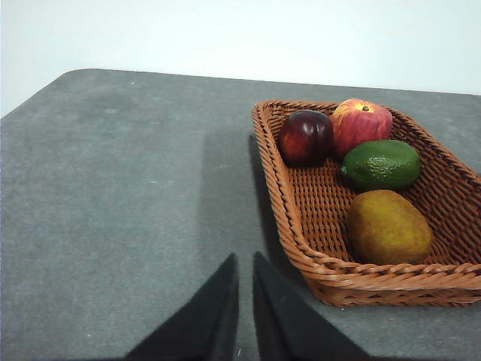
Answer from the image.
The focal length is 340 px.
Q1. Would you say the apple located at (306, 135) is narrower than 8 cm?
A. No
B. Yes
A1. B

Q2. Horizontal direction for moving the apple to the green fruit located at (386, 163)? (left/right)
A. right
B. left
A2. A

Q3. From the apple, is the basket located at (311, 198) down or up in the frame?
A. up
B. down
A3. B

